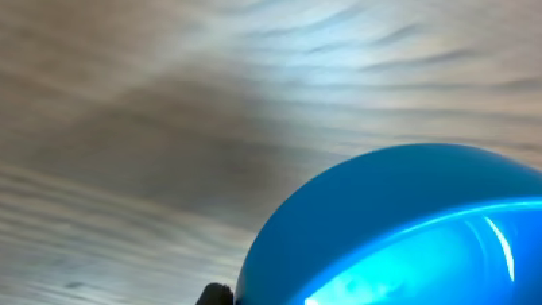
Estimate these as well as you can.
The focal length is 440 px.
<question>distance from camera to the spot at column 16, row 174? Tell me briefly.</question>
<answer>The camera sees the spot at column 16, row 174 at a depth of 19.5 centimeters.</answer>
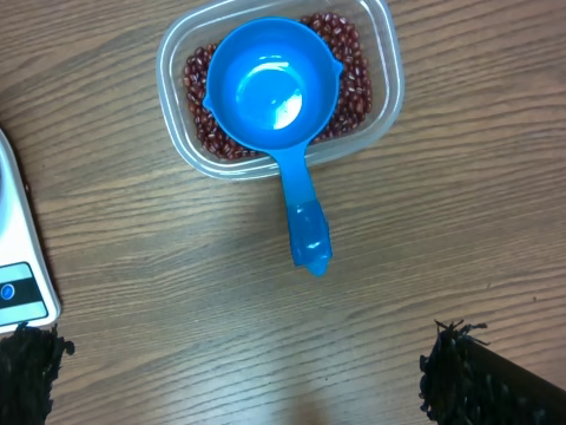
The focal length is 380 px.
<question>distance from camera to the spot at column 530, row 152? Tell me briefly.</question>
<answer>The camera sees the spot at column 530, row 152 at a depth of 34.6 centimeters.</answer>
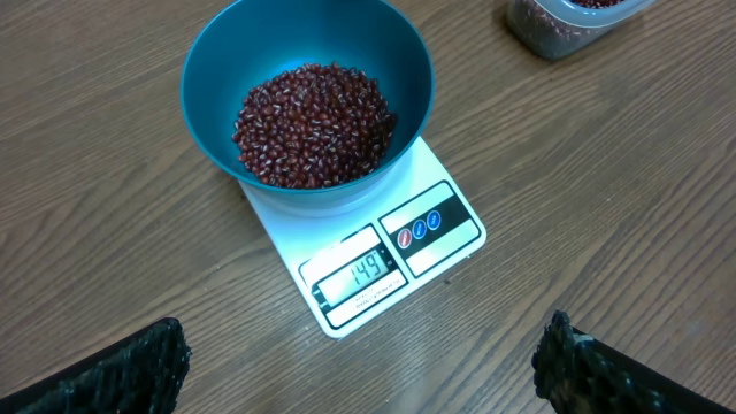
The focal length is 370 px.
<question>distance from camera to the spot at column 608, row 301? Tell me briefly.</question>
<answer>The camera sees the spot at column 608, row 301 at a depth of 30.4 centimeters.</answer>
